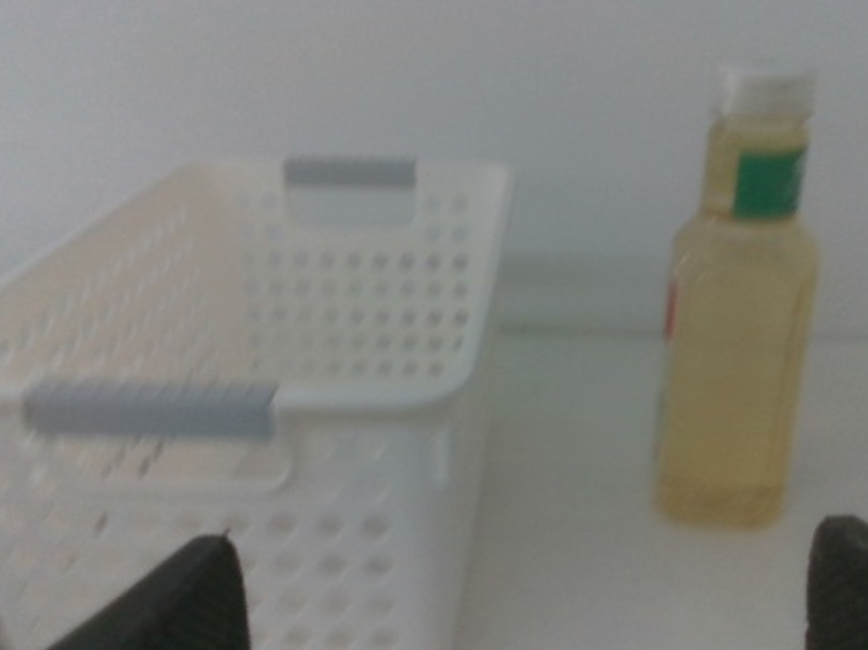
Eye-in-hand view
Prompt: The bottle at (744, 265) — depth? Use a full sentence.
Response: The distance from the camera to the bottle at (744, 265) is 0.382 meters.

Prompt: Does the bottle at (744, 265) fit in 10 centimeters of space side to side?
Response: yep

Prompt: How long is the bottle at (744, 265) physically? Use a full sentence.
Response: The estimate for the length of the bottle at (744, 265) is 0.211 meters.

